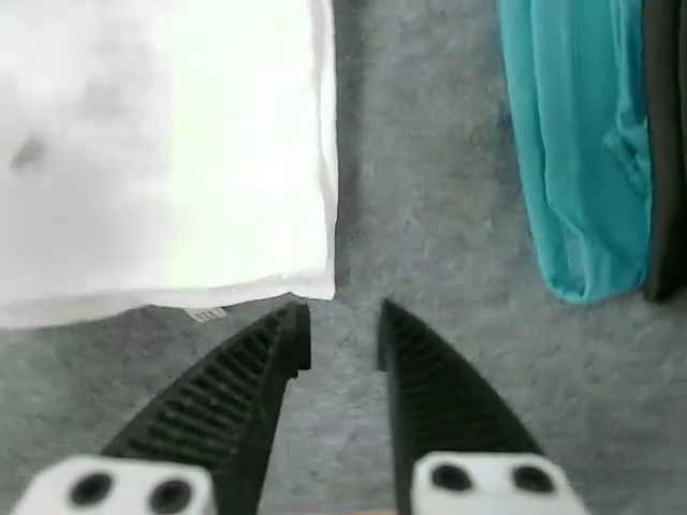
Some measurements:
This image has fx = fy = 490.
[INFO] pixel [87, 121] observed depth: 20.0 centimetres
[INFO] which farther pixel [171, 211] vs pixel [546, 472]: pixel [171, 211]
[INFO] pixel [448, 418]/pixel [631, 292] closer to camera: pixel [448, 418]
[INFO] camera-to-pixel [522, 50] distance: 18.1 centimetres
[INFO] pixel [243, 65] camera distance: 19.4 centimetres
